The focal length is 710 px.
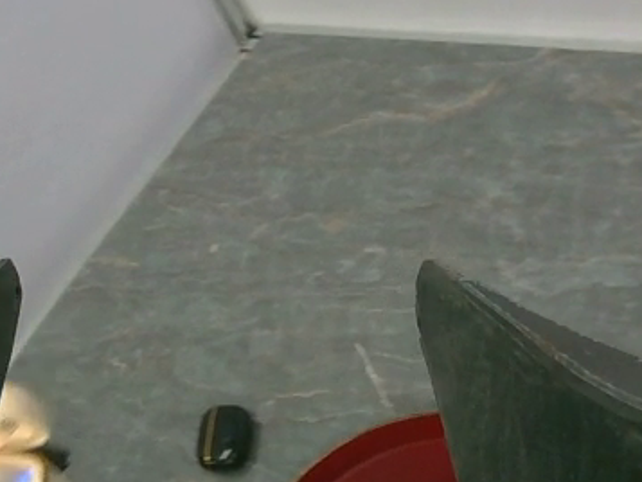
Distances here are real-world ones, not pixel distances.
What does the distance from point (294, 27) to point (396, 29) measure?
0.151m

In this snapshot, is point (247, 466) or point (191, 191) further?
point (191, 191)

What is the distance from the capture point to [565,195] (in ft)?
2.039

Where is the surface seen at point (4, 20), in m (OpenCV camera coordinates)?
(-0.338, -0.235, 0.700)

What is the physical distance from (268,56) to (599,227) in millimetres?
476

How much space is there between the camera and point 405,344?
0.588 meters

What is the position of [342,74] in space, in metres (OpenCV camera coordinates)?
(0.024, -0.195, 0.822)

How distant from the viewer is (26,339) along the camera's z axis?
2.436 feet

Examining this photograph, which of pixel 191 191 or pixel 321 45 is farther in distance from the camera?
pixel 321 45

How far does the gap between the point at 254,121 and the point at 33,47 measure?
267 millimetres

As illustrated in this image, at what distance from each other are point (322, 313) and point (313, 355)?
0.132 ft

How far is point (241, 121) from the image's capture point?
0.834 meters

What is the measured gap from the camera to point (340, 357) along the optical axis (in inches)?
23.62

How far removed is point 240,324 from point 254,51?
421mm

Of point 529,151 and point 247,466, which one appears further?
point 529,151

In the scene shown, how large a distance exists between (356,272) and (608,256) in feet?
0.662

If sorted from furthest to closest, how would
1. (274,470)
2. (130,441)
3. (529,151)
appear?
(529,151)
(130,441)
(274,470)

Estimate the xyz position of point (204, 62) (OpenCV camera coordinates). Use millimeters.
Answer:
(-163, -250, 956)

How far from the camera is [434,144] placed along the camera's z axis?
70.6 cm

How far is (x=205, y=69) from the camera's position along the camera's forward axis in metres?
0.960

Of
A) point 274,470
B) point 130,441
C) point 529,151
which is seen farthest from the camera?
point 529,151

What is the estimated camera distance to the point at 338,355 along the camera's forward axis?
60.2 centimetres

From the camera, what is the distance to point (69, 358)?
2.295ft
